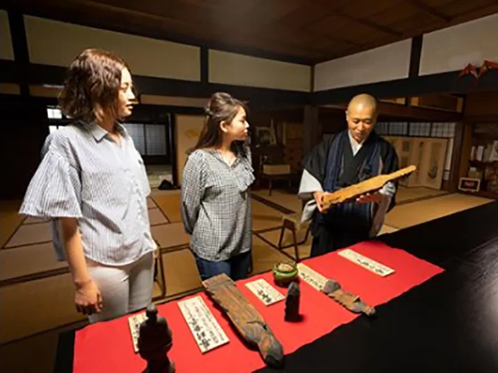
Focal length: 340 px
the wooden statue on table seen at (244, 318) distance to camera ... 3.2 feet
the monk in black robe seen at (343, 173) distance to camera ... 5.5 feet
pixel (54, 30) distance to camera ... 7.2 feet
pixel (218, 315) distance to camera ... 3.4 feet
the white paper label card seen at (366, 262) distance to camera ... 4.5 feet
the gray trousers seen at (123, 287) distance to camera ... 3.9 feet
